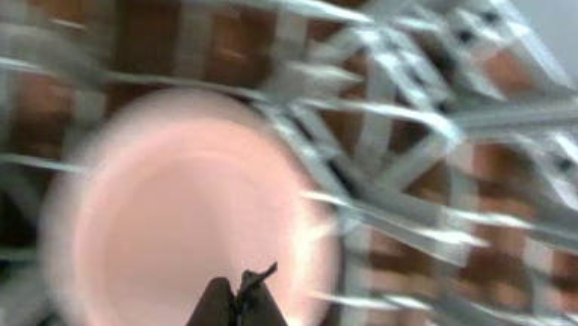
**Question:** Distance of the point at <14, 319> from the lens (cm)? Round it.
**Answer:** about 12 cm

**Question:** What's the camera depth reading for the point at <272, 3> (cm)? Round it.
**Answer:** about 20 cm

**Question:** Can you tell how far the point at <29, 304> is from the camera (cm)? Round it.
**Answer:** about 13 cm

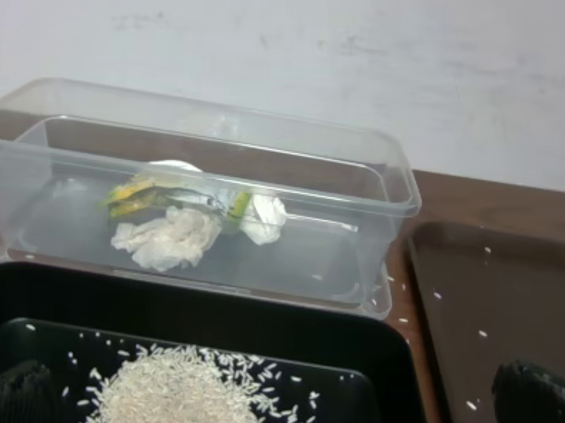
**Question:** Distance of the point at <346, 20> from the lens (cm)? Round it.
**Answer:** about 55 cm

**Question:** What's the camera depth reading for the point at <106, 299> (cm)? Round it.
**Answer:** about 30 cm

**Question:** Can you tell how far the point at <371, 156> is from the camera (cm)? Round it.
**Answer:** about 42 cm

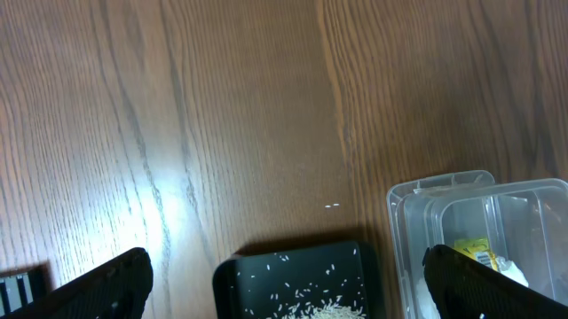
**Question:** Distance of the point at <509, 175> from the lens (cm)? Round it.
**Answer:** about 38 cm

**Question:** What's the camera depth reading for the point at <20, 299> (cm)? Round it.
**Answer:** about 34 cm

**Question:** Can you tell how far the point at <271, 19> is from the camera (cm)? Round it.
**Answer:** about 36 cm

